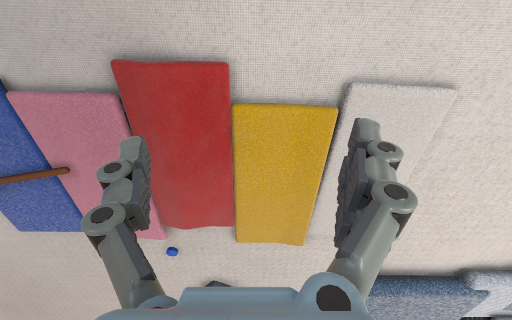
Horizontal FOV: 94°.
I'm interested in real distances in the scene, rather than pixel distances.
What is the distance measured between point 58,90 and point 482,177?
0.644 meters

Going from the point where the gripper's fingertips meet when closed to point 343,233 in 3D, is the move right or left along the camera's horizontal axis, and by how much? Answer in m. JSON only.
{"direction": "right", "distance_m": 0.045}

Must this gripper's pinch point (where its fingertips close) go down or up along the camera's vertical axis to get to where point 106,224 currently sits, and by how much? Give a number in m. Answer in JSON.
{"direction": "down", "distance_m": 0.030}

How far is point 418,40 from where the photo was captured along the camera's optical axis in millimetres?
272

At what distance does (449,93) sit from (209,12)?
0.987 feet

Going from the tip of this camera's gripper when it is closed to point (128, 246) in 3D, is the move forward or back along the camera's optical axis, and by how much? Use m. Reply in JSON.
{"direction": "back", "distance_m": 0.064}

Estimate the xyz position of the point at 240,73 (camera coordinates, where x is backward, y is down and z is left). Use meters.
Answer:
(-0.293, -0.106, 0.019)

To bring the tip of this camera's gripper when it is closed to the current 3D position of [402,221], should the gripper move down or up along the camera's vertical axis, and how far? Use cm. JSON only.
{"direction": "down", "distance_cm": 2.8}

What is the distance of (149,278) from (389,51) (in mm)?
322

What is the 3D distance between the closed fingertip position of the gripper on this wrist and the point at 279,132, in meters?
0.189

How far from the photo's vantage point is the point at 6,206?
1.362 feet

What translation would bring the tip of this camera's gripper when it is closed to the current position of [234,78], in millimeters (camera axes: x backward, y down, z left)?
(-151, -94, 22)

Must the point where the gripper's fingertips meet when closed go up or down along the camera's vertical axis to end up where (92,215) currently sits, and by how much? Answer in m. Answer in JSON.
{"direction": "down", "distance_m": 0.027}

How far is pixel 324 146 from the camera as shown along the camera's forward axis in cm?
33.6

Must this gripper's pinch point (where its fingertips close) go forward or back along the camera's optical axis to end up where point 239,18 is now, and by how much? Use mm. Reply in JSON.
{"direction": "forward", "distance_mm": 112}

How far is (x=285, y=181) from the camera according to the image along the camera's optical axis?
0.383m

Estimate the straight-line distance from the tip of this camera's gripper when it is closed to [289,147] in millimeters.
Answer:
205

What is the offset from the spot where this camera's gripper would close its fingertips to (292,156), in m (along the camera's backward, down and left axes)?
(-0.208, 0.001, -0.059)

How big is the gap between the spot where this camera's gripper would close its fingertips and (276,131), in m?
0.188

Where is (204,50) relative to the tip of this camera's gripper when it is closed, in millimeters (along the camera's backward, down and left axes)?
(-131, -120, 54)
